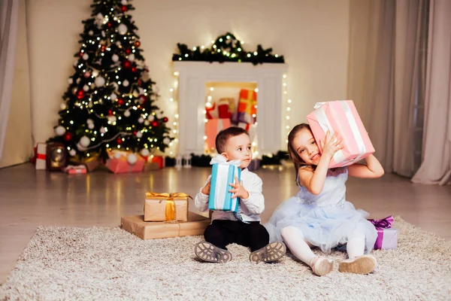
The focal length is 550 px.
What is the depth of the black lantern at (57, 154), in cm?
587.1
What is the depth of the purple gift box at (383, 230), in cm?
252.9
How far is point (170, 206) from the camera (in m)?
2.760
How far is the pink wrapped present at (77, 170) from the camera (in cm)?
563.7
